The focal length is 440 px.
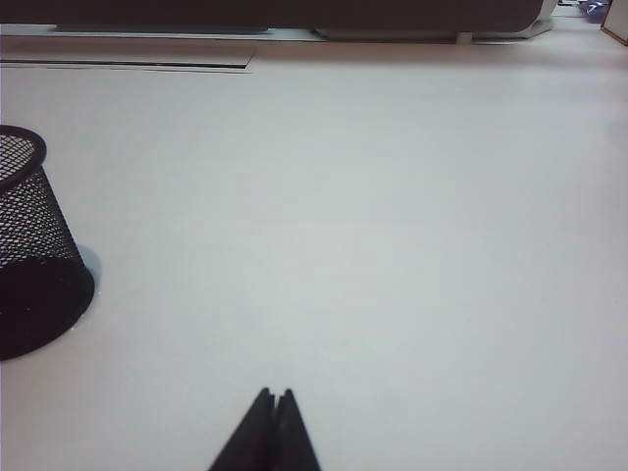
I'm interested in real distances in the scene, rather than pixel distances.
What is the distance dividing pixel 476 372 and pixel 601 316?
94mm

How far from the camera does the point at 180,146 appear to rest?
17.23 inches

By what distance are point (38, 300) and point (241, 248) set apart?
12.4 cm

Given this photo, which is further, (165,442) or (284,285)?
(284,285)

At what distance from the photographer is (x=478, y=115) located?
0.498m

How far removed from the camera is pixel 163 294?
0.281 metres

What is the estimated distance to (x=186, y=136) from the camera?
455 millimetres

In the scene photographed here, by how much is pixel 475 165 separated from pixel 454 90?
18.5 cm

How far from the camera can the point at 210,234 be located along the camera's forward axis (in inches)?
13.00

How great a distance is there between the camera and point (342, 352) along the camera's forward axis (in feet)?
0.809

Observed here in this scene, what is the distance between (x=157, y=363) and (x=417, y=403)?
0.138m

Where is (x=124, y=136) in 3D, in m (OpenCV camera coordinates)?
(-0.198, -0.099, 0.455)

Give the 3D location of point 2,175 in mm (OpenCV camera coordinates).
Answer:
(-177, -33, 249)

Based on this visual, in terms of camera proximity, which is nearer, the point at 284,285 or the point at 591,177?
the point at 284,285

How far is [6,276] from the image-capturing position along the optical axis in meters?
0.224

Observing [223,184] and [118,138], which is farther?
[118,138]

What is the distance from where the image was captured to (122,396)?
0.741ft

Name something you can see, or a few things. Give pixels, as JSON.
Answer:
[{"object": "mesh holder", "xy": [35, 245]}]
